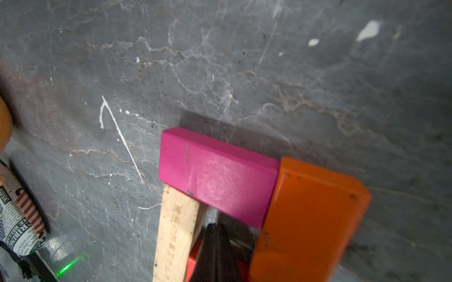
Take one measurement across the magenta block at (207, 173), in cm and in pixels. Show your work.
Actual span ≈ 5.9 cm
Edge pixels: (159, 157), (271, 195)
Span in pixels = √((271 - 159)² + (195 - 157)²) = 118 px
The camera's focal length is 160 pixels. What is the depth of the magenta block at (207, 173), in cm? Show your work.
Distance = focal length × actual span / span in pixels = 160 × 5.9 / 118 = 8.0 cm
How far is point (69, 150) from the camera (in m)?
0.159
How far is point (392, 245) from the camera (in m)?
0.064
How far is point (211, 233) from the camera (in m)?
0.083
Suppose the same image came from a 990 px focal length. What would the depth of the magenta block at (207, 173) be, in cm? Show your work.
Distance = focal length × actual span / span in pixels = 990 × 5.9 / 118 = 49.5 cm
